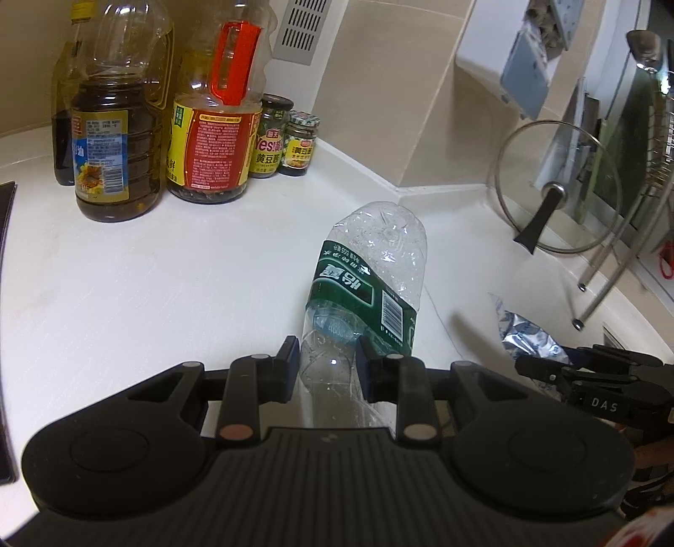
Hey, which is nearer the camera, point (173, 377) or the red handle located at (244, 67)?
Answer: Point (173, 377)
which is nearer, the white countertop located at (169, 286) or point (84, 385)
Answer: Point (84, 385)
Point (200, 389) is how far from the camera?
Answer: 86 mm
